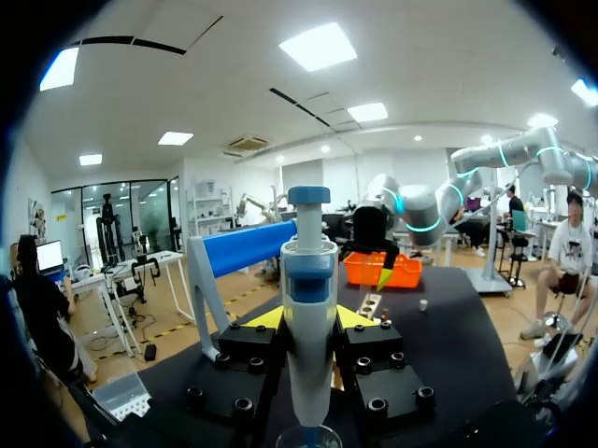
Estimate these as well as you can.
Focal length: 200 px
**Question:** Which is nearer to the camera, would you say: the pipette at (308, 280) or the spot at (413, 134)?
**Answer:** The pipette at (308, 280) is the nearer one.

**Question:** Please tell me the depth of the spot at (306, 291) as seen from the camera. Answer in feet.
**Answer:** Somewhere near 0.3ft.

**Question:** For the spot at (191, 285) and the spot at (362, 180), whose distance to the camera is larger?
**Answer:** The spot at (362, 180) is farther.

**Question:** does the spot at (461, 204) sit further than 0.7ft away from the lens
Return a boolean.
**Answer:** True

